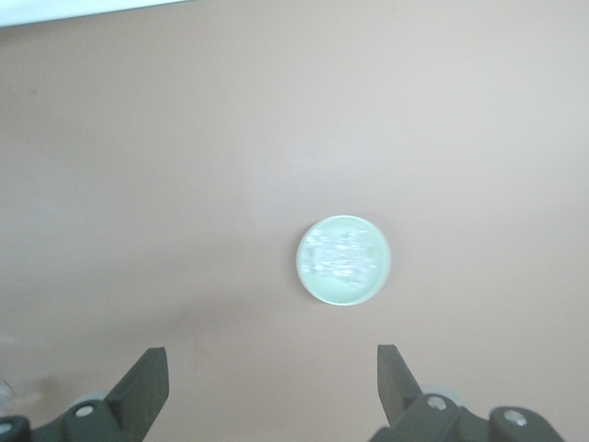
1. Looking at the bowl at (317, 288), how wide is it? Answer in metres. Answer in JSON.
{"answer_m": 0.142}
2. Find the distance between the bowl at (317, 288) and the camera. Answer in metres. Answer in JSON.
{"answer_m": 0.543}
